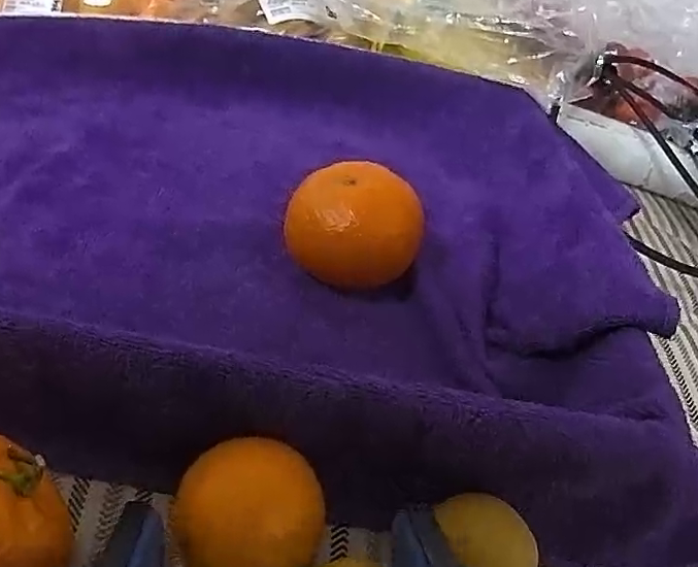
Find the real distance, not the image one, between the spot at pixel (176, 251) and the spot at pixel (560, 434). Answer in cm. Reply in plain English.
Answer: The distance of the spot at pixel (176, 251) from the spot at pixel (560, 434) is about 13.1 cm.
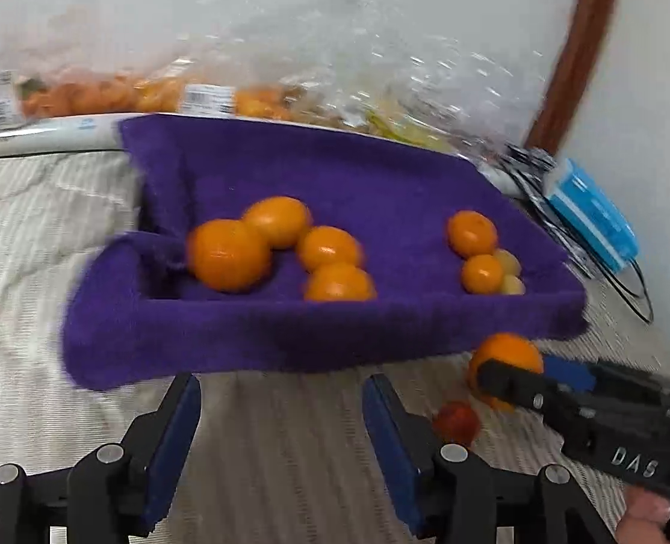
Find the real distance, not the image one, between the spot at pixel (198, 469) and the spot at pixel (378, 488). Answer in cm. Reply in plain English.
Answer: The distance of the spot at pixel (198, 469) from the spot at pixel (378, 488) is about 7.9 cm.
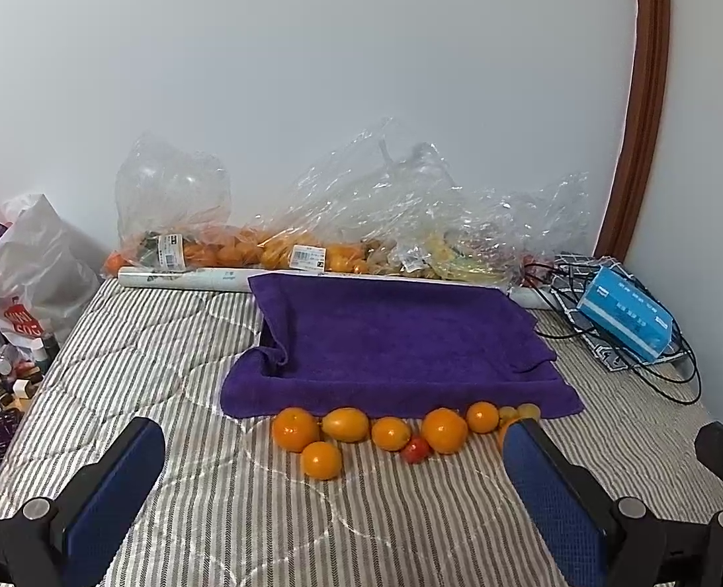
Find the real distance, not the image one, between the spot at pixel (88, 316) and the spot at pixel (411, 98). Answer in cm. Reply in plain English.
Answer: The distance of the spot at pixel (88, 316) from the spot at pixel (411, 98) is about 59.0 cm.
